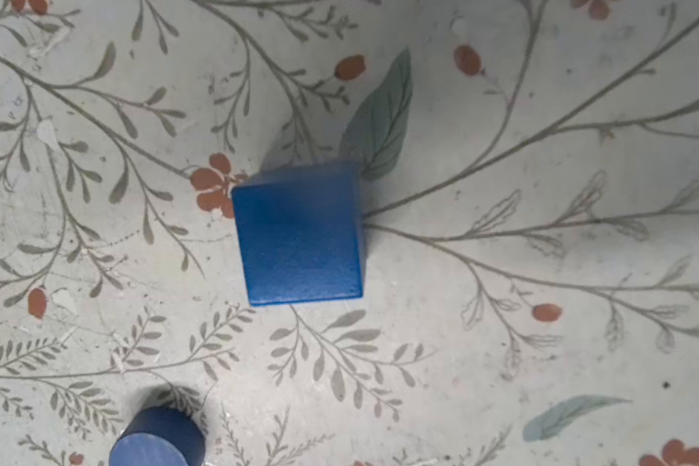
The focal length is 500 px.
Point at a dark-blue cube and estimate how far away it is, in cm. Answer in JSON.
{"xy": [298, 207], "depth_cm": 12.1}
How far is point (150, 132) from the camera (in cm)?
15.3
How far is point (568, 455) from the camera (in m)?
0.162
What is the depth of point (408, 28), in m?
0.133
